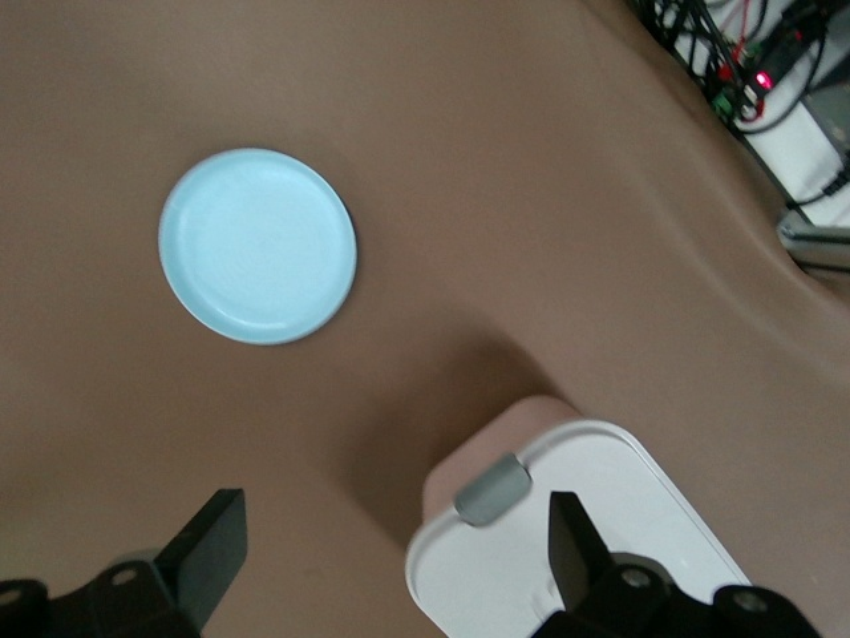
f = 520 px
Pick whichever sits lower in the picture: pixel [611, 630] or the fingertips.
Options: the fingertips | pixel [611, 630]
pixel [611, 630]
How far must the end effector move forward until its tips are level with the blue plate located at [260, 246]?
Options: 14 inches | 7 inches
14 inches
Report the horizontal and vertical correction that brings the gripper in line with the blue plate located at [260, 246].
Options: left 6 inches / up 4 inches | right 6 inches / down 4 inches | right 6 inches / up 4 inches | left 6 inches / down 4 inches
left 6 inches / up 4 inches
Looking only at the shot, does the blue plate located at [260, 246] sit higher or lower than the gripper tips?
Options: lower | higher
higher
